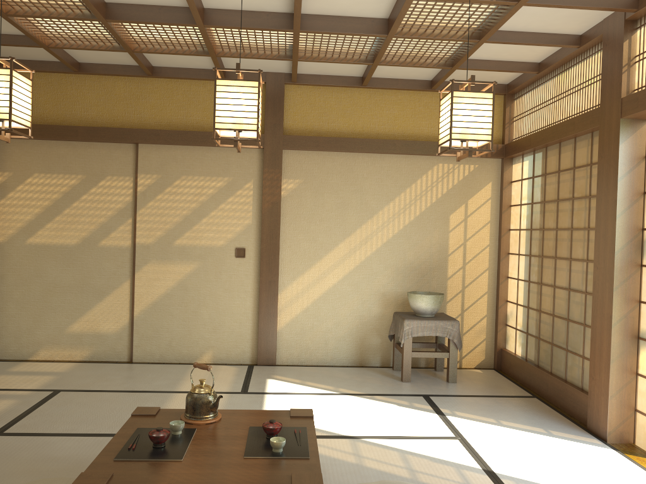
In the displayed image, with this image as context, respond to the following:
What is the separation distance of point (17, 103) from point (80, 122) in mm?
3120

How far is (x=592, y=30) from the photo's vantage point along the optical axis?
4.21m

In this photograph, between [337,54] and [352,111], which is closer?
[337,54]

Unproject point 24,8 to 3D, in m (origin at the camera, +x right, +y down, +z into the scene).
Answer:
(-2.19, -1.71, 4.10)

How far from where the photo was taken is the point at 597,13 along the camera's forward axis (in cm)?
396

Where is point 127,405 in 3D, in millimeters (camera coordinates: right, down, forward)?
(-1503, 1256, 4293)

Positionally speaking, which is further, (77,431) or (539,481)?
(77,431)

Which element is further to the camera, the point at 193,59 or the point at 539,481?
the point at 193,59

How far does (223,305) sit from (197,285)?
335 mm

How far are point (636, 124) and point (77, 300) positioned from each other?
5.19 meters

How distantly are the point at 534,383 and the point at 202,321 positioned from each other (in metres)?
3.26

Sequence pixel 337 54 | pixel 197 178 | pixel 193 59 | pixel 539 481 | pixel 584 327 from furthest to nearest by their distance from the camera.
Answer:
1. pixel 197 178
2. pixel 193 59
3. pixel 337 54
4. pixel 584 327
5. pixel 539 481

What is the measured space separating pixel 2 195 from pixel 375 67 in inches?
154

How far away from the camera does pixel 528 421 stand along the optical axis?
421cm

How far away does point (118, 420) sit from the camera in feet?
13.0

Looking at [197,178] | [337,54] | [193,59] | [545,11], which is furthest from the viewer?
[197,178]

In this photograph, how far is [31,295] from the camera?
5663 mm

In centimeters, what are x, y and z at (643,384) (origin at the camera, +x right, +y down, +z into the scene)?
(217, 97, 380)

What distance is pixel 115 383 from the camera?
4.89 m

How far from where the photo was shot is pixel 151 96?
223 inches

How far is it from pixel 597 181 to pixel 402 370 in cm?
238

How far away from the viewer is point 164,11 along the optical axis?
164 inches

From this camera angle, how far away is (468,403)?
183 inches
